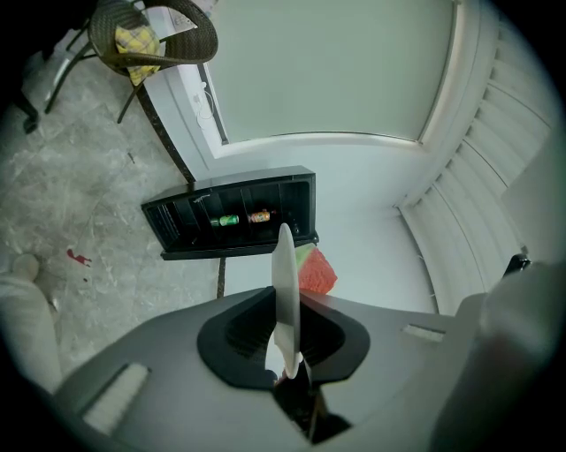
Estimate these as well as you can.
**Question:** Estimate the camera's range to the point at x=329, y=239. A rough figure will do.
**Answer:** 165cm

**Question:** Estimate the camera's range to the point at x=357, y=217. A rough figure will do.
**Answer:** 180cm

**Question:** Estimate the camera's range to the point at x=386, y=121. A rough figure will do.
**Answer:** 88cm

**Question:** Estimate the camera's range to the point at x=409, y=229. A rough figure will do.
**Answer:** 165cm

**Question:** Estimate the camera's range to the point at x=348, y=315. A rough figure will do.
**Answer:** 6cm

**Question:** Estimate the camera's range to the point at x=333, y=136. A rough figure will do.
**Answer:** 101cm

